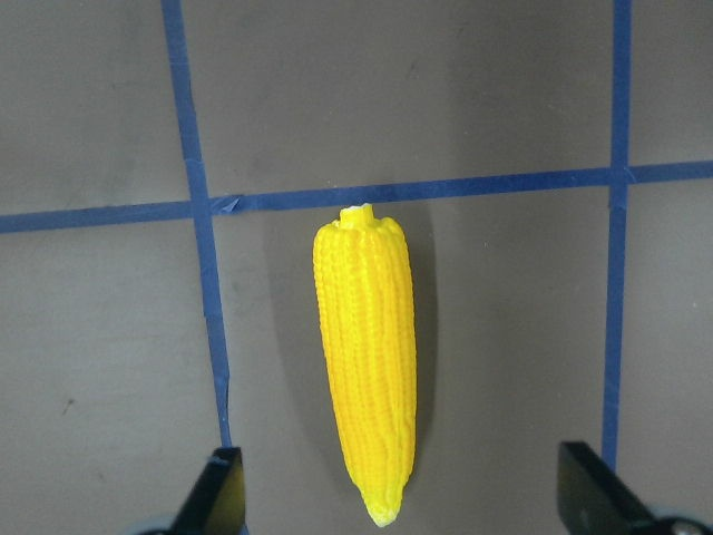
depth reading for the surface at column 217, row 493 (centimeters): 12.1
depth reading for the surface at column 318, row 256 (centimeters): 26.6
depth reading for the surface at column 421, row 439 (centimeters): 32.2
